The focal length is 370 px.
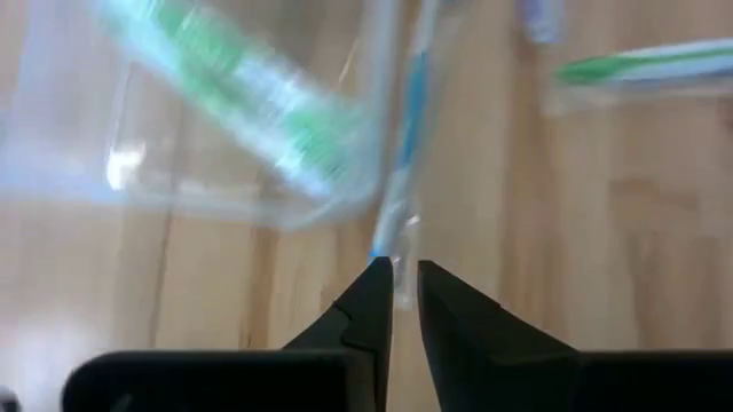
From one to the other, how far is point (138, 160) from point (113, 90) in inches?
2.04

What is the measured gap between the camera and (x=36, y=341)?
22.8 cm

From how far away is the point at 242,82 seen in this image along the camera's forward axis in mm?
169

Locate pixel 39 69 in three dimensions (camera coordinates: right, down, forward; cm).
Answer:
(-22.4, -9.5, 24.9)

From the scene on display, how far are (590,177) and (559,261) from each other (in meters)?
0.041

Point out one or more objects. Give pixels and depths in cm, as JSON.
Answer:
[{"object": "blue-accented wrapped toothbrush", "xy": [403, 137], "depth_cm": 19.0}]

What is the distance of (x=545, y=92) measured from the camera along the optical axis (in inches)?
6.96

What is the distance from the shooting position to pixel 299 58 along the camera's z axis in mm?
207

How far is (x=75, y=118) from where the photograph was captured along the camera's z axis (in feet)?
0.783

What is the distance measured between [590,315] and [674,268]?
0.132ft

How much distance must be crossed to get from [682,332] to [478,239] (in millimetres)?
92

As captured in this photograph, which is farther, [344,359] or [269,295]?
[269,295]

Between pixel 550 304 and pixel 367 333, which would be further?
pixel 550 304

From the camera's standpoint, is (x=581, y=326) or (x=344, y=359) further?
(x=581, y=326)

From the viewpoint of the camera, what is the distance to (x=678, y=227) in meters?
0.160

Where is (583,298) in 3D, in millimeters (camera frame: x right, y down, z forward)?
(96, 40, 166)

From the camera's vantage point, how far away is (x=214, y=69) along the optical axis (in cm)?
16.9

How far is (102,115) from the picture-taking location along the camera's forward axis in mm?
234
